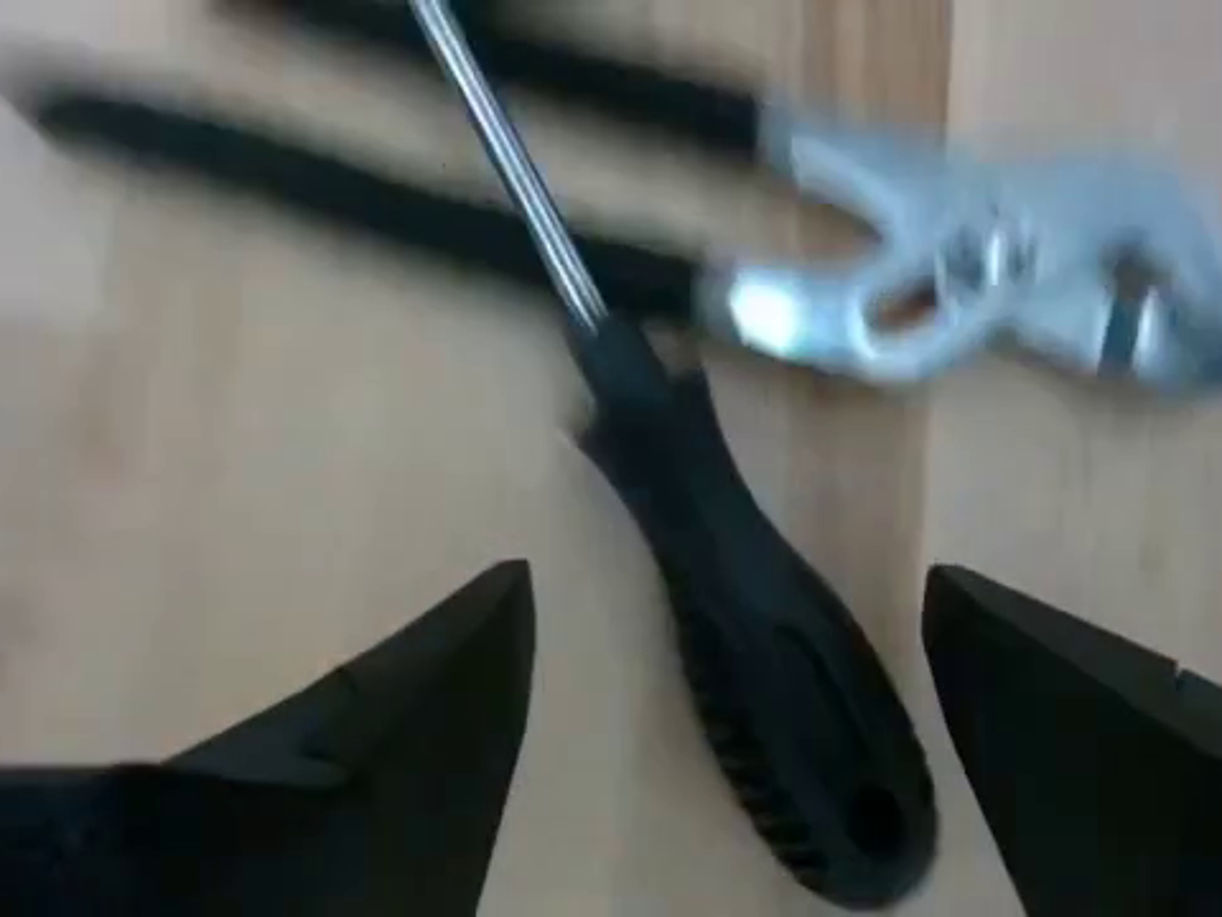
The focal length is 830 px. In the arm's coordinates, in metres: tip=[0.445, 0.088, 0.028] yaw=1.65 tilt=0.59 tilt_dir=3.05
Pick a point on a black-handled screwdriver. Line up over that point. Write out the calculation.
Black-handled screwdriver: at (724, 599)
Going straight down, the gripper lands at: (732, 603)
Error right in the image: about -0.001 m
Error up in the image: about 0.000 m
Image right, in the arm's axes = (cos(yaw), sin(yaw)) = (cos(1.65), sin(1.65)) = (-0.079, 0.997)
Image up, in the arm's axes = (-sin(yaw), cos(yaw)) = (-0.997, -0.079)
Move = error right * image right + error up * image up = -0.001 * (-0.079, 0.997) + 0.000 * (-0.997, -0.079) = (0.000, -0.001) m
Goal = tip + move = (0.445, 0.088) + (0.000, -0.001) = (0.445, 0.087) m
Length of the move = sqrt(0.000^2 + (-0.001)^2) = 0.001 m
Already lined up (within 0.02 m)? 0.001 < 0.02, so yes
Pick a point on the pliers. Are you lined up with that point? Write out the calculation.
Pliers: at (983, 268)
Going straight down, the gripper lands at: (732, 603)
Error right in the image: about 0.046 m
Error up in the image: about 0.057 m
Image right, in the arm's axes = (cos(yaw), sin(yaw)) = (cos(1.65), sin(1.65)) = (-0.079, 0.997)
Image up, in the arm's axes = (-sin(yaw), cos(yaw)) = (-0.997, -0.079)
Move = error right * image right + error up * image up = 0.046 * (-0.079, 0.997) + 0.057 * (-0.997, -0.079) = (-0.060, 0.041) m
Goal = tip + move = (0.445, 0.088) + (-0.060, 0.041) = (0.385, 0.129) m
Length of the move = sqrt((-0.060)^2 + 0.041^2) = 0.073 m
Lined up (within 0.02 m)? 0.073 >= 0.02, so no
